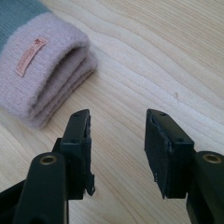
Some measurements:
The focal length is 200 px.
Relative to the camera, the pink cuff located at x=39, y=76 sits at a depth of 0.13 meters.
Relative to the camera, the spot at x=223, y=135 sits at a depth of 0.16 meters.
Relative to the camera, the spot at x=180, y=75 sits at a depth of 0.18 meters.
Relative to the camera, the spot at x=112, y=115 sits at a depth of 0.17 meters.
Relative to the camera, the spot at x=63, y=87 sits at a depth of 0.16 meters.
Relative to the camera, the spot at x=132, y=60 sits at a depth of 0.18 meters.
